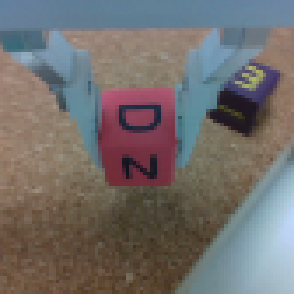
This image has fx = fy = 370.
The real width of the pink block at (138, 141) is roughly 0.033 metres.
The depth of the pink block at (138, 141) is 0.171 metres.
